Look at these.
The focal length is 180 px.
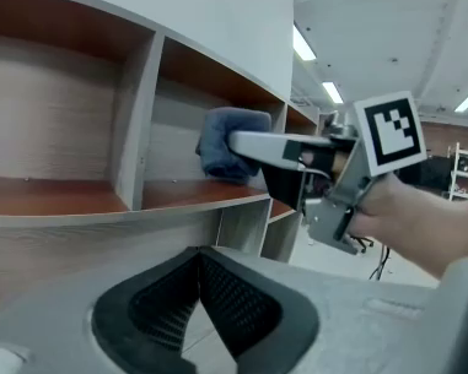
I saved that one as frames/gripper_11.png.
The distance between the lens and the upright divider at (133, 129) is 18 cm.
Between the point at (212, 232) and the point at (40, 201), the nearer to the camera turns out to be the point at (40, 201).
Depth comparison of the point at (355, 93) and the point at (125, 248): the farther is the point at (355, 93).
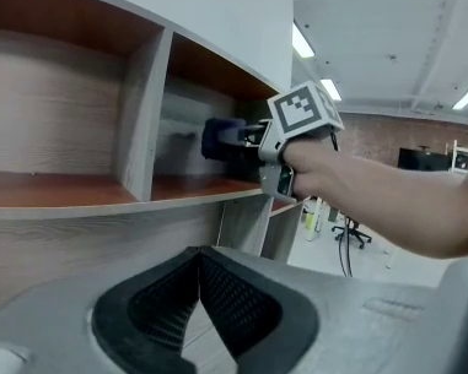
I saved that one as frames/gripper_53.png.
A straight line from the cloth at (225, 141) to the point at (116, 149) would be 18 cm long.
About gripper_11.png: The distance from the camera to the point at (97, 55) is 19 cm.
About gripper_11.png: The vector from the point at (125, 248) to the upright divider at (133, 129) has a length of 26 cm.
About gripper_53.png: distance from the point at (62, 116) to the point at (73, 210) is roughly 16 cm
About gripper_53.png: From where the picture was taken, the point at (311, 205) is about 370 cm away.
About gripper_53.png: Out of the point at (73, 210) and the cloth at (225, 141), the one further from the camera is the cloth at (225, 141).
